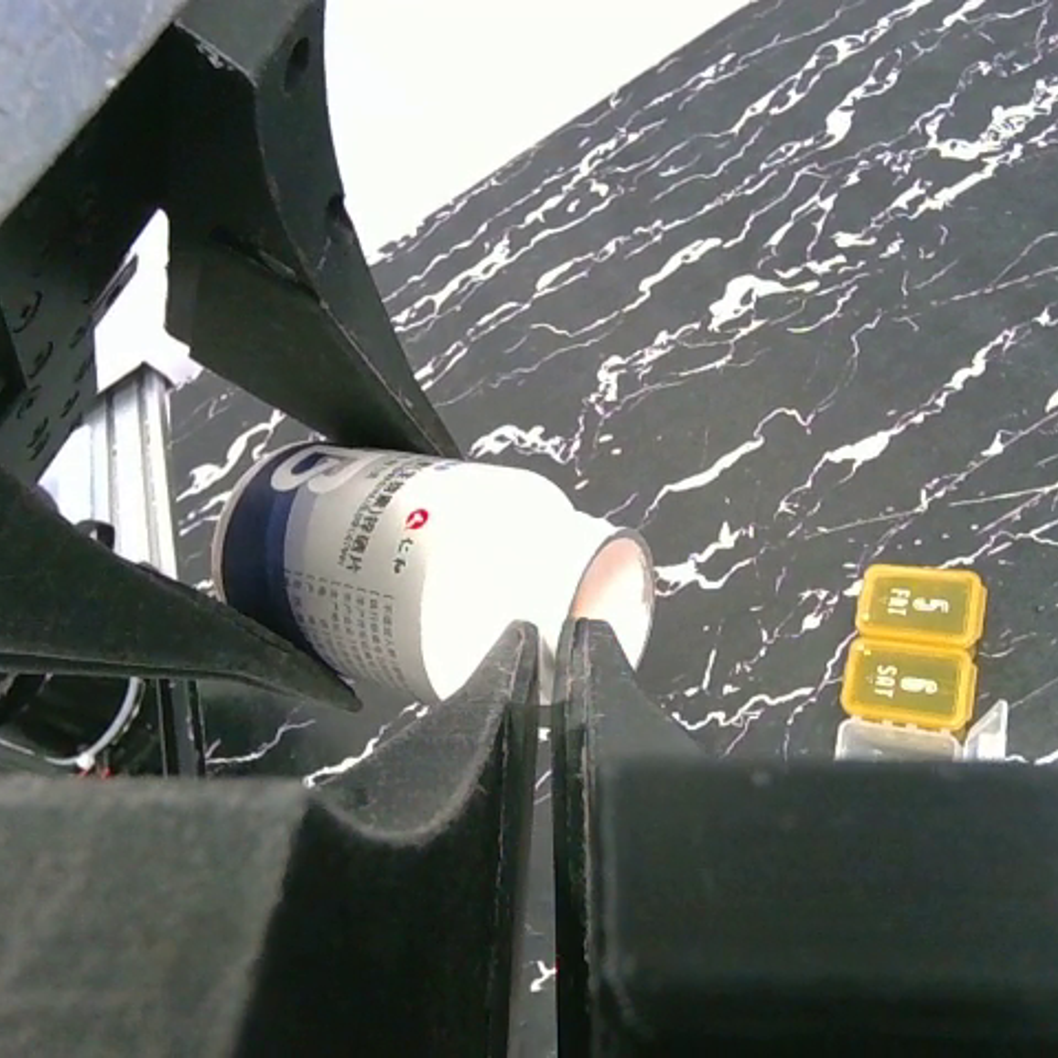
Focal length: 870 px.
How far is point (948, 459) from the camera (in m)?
0.36
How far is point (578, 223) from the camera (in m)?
0.55
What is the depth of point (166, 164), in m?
0.13
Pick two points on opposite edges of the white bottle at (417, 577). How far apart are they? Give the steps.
Physical size ≈ 9.2 cm
Endpoints: (212, 551), (654, 607)
Apparent size = √((654 - 212)² + (607 - 551)²) = 446 px
